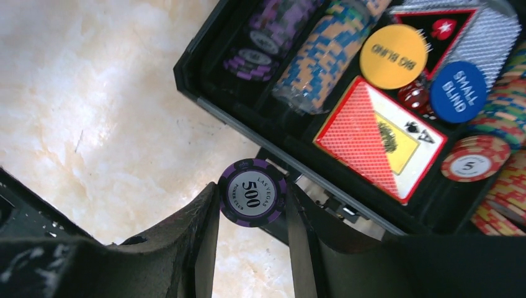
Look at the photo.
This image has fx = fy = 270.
The width of the yellow button at pixel [393, 56] is 4.8 centimeters.
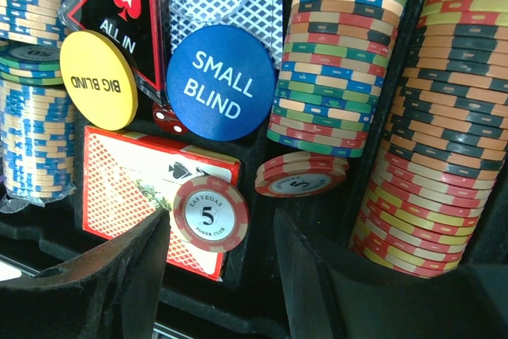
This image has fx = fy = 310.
The width of the red chip at pixel [209, 203] is 4.0 centimeters.
